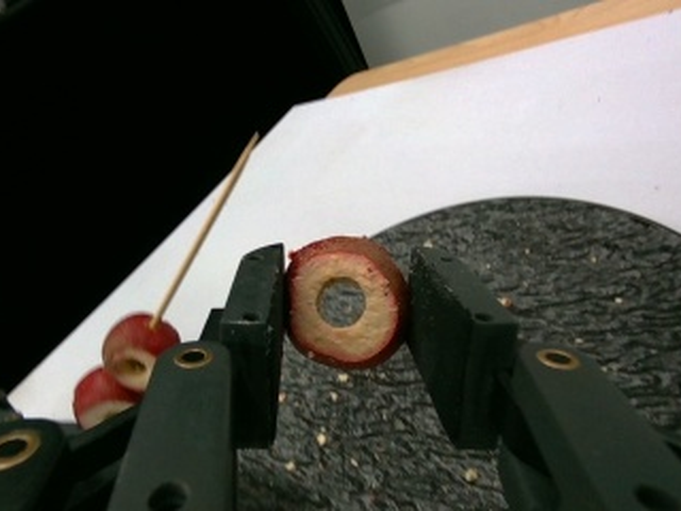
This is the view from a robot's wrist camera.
Distance from camera to the spot at pixel column 73, row 345: does it exceed 0.3 m? Return a boolean. true
Need to know the nearer one: the spot at pixel column 75, row 371 or the spot at pixel column 658, row 463. Tell me briefly. Going with the spot at pixel column 658, row 463.
What's the z-distance of the spot at pixel column 541, row 88 from the camera? Tell me briefly. Roughly 0.316 m.
please estimate depth for the spot at pixel column 224, row 384
Tell me briefly. 0.061 m, roughly.
Camera distance of the spot at pixel column 526, row 175? Tell me briefly. Maybe 0.262 m.
What distance is there between the spot at pixel column 443, row 350 and the spot at pixel column 526, row 175? Tell me briefly. Approximately 0.209 m.
Determine whether the spot at pixel column 443, row 350 is positioned at a distance of less than 0.05 m from the camera. Return a boolean. false
